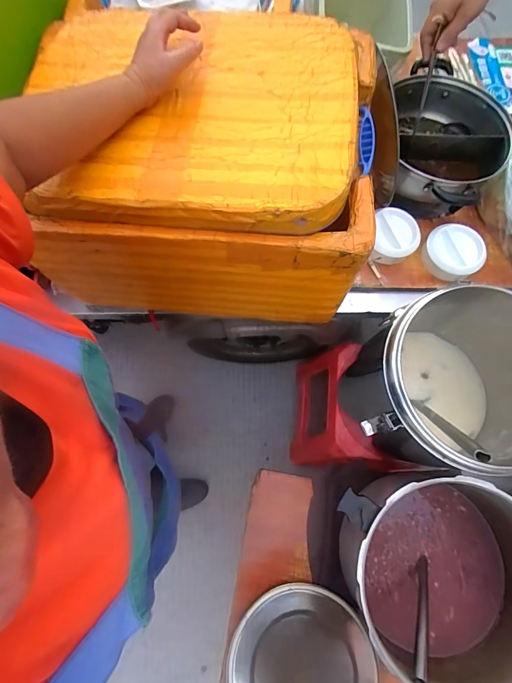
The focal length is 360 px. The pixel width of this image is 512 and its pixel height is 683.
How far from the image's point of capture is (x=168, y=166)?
1.651ft

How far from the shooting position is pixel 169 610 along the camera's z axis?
1.213m

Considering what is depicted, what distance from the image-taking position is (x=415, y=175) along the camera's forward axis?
0.798 m

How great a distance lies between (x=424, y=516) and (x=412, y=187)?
711 mm

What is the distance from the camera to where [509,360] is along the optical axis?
2.757ft

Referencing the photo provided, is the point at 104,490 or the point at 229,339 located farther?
the point at 229,339

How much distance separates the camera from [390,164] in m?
0.783

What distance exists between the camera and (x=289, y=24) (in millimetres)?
547

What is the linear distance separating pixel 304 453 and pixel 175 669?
0.783 m

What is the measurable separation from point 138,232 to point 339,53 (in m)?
0.397

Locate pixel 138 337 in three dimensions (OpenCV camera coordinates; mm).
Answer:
(-421, -15, 1278)

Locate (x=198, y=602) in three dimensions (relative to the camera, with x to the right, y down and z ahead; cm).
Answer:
(-19.3, 85.9, 119.9)

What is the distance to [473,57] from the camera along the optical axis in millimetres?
1042

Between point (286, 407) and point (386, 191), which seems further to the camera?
point (286, 407)

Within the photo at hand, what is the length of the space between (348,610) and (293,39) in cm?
102.9

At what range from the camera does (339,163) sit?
19.07 inches

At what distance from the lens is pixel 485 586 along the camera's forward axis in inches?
29.07

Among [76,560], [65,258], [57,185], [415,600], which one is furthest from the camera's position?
[415,600]

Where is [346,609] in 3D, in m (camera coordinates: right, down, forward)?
(0.183, 0.545, 0.751)

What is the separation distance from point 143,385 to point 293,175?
1018 mm

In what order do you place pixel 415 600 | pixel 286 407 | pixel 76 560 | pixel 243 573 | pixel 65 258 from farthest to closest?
pixel 286 407, pixel 243 573, pixel 415 600, pixel 65 258, pixel 76 560

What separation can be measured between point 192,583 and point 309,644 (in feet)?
2.035

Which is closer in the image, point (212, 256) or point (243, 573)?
point (212, 256)
